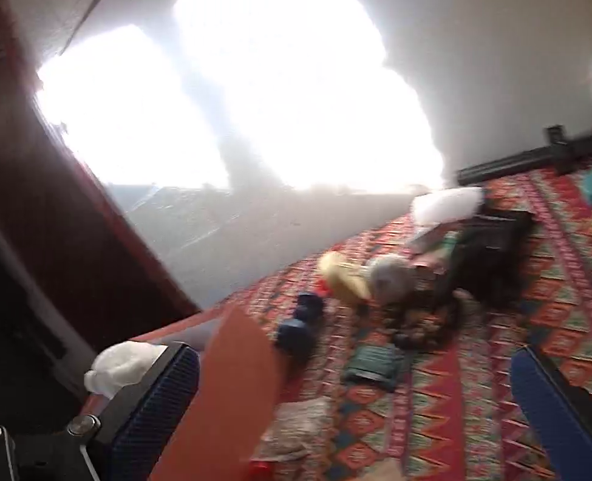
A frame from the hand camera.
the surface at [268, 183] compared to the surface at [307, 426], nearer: surface at [307, 426]
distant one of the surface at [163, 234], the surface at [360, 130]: surface at [163, 234]
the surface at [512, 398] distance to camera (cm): 25.8
